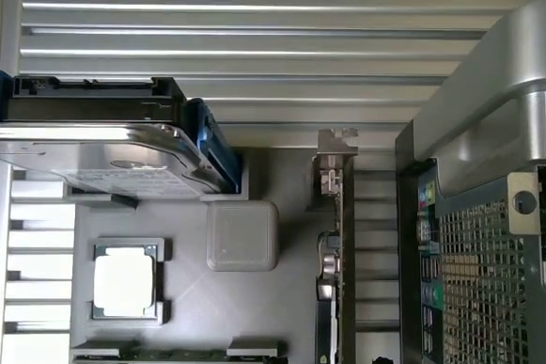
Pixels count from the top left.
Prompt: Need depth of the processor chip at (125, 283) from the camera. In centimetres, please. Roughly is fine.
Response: 27 cm.

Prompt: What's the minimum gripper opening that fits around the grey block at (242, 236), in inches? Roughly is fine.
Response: 1 in.

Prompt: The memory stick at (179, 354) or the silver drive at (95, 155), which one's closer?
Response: The silver drive.

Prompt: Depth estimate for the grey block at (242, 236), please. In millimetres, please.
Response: 148 mm.

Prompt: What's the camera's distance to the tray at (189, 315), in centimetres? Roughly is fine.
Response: 28 cm.

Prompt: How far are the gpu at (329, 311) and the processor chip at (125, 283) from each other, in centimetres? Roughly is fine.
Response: 16 cm.

